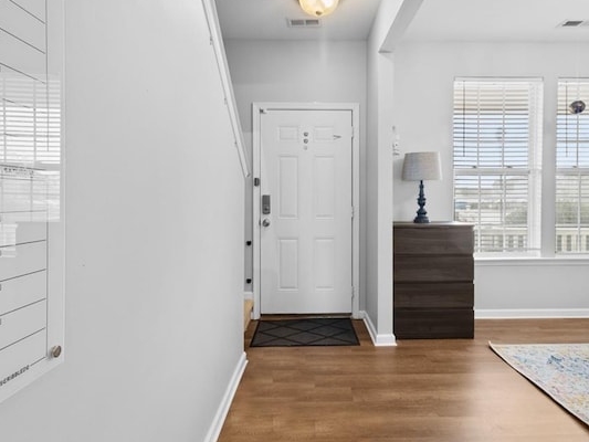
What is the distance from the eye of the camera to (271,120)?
3.67m

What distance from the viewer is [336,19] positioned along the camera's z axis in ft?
10.4

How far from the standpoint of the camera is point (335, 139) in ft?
12.0

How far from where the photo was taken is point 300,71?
143 inches

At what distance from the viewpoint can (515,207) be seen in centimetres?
360

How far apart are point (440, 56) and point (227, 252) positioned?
2.95 meters

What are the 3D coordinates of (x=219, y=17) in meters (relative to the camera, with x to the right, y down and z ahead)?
(-0.64, -1.76, 3.19)

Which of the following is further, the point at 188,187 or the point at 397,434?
the point at 397,434

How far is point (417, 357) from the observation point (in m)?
2.66

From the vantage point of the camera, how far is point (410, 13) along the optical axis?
2344mm

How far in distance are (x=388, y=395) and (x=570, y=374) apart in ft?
4.19

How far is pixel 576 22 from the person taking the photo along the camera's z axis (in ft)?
10.3

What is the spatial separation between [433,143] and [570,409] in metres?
2.45

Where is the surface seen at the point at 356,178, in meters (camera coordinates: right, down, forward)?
(0.63, -0.43, 3.65)

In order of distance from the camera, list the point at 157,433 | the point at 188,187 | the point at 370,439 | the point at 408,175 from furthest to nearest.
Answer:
1. the point at 408,175
2. the point at 370,439
3. the point at 188,187
4. the point at 157,433

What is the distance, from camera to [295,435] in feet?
5.86

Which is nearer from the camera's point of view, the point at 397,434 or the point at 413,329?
the point at 397,434

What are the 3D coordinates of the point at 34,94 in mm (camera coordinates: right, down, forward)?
(-410, -201, 606)

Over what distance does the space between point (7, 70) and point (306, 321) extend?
328 cm

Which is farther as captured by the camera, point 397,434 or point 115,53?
point 397,434

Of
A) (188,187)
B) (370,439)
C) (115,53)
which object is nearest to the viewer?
(115,53)

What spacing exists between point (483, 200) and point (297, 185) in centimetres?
189

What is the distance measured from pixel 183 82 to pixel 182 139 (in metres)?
0.22
